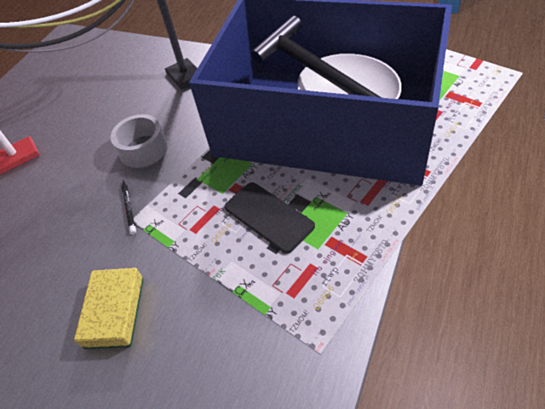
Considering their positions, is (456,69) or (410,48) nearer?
(410,48)

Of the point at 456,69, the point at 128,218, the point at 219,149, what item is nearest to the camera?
the point at 128,218

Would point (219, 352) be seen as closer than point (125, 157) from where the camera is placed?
Yes

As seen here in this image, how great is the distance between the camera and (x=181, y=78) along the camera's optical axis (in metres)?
1.029

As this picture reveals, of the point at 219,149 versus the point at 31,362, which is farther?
the point at 219,149

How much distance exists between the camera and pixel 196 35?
8.694 ft

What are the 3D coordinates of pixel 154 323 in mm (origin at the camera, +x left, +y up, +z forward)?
(172, -174, 703)

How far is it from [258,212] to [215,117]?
0.578ft

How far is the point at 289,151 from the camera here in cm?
82.4

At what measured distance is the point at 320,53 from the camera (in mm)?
950

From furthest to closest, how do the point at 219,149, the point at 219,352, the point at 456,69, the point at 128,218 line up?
the point at 456,69 > the point at 219,149 > the point at 128,218 > the point at 219,352

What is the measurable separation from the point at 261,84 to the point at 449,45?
66.37 inches

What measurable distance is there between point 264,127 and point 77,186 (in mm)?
372

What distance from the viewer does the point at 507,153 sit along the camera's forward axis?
1889 millimetres

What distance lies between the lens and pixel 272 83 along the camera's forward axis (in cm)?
100.2

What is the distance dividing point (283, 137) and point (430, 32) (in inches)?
12.88

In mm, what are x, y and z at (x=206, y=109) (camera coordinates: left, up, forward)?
(110, 158, 801)

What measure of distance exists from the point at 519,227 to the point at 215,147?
127.3cm

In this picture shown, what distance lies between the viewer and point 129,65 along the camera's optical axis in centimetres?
110.8

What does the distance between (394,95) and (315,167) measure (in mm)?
191

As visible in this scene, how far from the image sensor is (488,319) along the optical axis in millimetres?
1497

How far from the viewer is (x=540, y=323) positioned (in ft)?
4.825

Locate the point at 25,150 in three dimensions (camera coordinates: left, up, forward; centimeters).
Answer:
(48.7, 10.6, 94.6)
